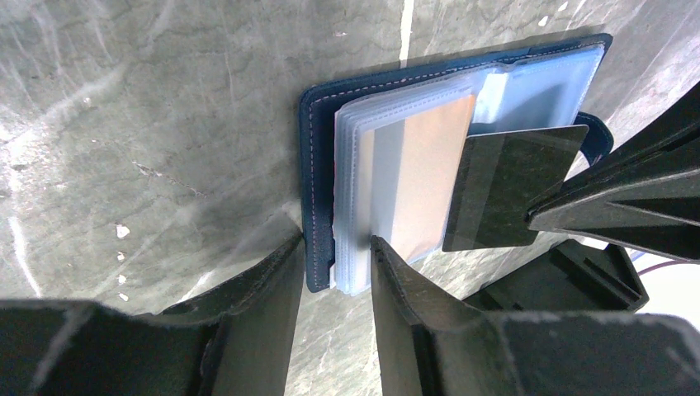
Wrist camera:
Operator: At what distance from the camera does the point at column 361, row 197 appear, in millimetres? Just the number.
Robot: 132
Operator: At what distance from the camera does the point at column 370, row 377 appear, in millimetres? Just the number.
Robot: 301
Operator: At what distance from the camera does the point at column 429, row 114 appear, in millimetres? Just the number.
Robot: 126
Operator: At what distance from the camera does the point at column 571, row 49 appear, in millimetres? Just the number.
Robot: 155
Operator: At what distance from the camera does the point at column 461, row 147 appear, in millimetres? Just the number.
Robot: 150
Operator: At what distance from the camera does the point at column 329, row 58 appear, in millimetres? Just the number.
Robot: 107
